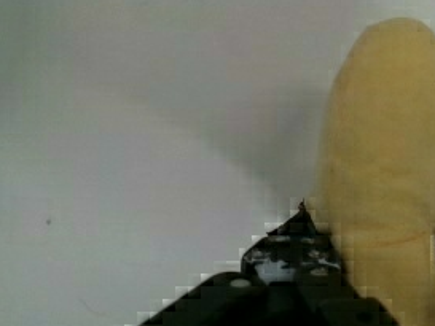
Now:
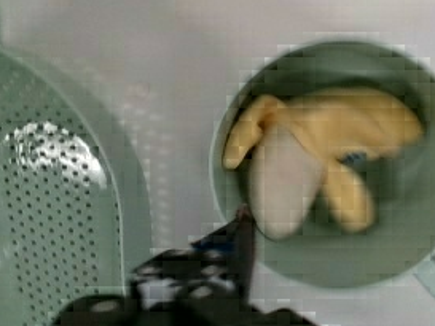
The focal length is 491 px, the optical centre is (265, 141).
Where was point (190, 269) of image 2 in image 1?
on the gripper
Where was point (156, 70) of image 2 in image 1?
out of view
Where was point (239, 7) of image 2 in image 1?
out of view
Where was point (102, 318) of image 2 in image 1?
on the gripper
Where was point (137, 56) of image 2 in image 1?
out of view
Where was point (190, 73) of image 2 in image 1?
out of view
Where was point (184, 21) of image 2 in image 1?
out of view
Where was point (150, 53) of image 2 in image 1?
out of view
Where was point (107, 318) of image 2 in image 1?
on the gripper
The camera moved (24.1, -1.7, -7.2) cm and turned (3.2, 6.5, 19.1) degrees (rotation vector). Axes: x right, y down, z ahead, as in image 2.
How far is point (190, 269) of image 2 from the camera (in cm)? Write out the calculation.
Match in image 1: it moves with the camera, so can't triangulate
Depth ≈ 11.4 cm
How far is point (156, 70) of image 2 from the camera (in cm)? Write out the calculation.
Match in image 1: out of view, so can't triangulate
Depth ≈ 29.8 cm
